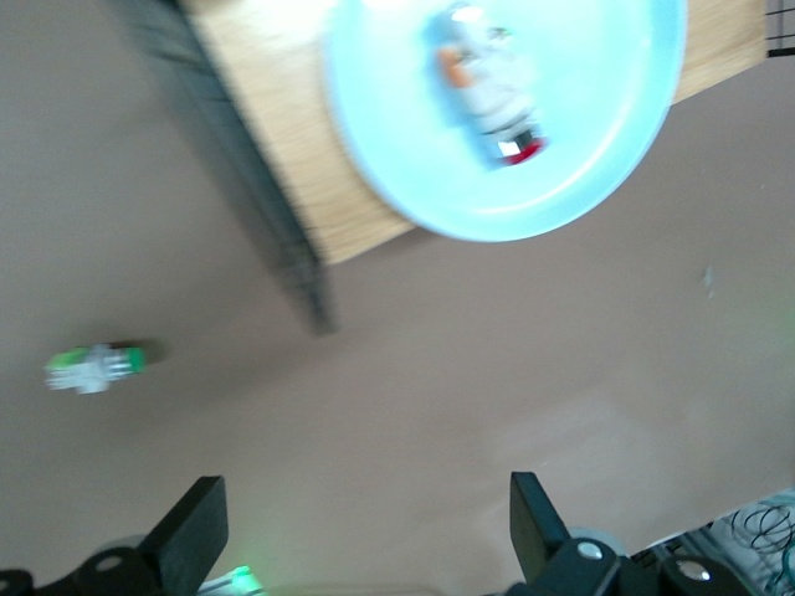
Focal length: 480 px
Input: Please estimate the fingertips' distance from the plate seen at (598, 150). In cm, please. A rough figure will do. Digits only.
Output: 23
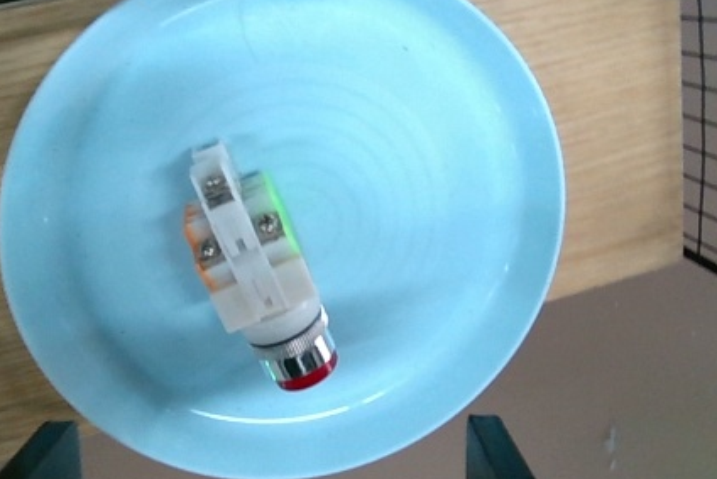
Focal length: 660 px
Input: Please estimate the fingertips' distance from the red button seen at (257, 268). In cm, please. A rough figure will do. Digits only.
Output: 5
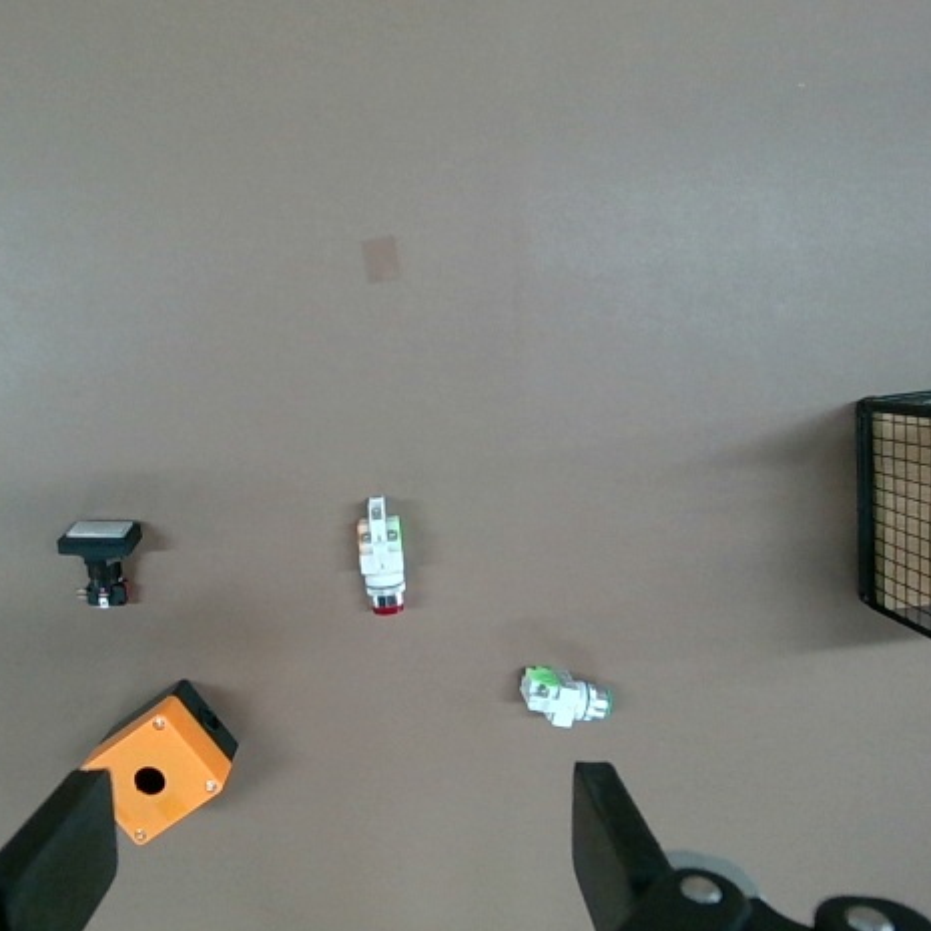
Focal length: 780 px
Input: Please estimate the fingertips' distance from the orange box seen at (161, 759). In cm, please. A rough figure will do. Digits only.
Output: 42
